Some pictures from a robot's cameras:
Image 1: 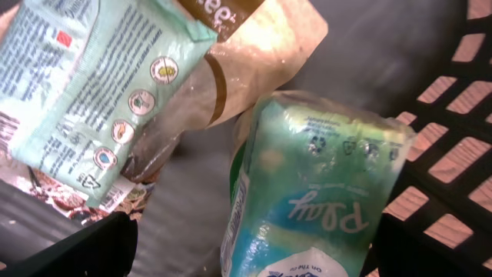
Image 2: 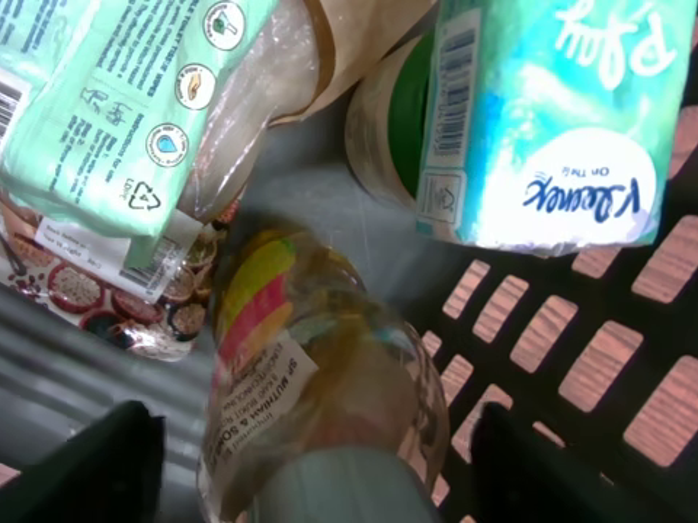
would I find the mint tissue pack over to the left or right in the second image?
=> right
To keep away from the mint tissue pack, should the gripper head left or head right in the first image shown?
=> left
